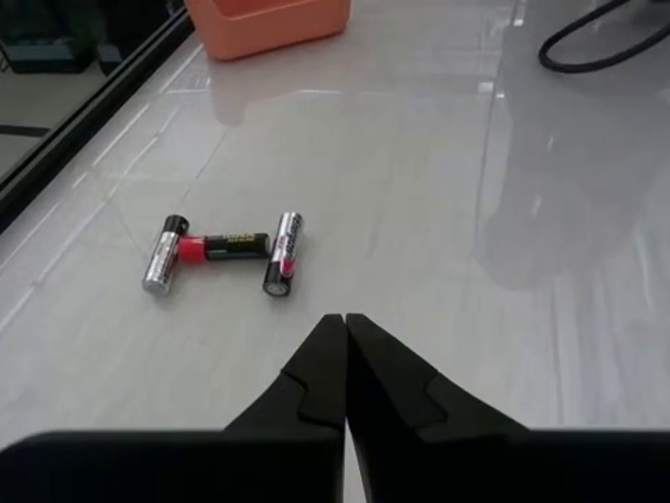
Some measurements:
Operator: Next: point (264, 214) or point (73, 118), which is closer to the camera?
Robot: point (264, 214)
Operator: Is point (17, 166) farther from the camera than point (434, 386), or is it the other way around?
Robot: point (17, 166)
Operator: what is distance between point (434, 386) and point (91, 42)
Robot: 278.5 centimetres
